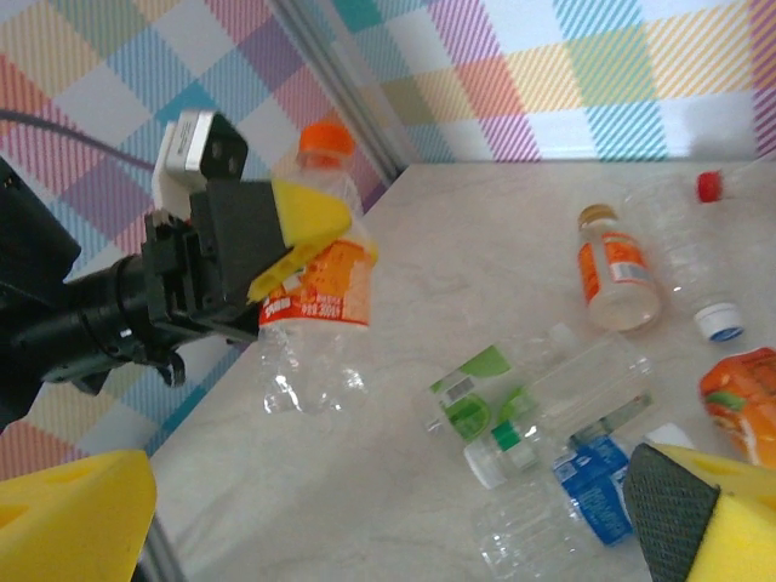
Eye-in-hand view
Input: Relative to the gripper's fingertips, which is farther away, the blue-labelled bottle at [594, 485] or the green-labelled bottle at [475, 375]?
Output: green-labelled bottle
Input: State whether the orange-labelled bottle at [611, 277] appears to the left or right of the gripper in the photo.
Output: right
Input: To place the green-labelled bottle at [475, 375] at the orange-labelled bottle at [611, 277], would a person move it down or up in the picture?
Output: up
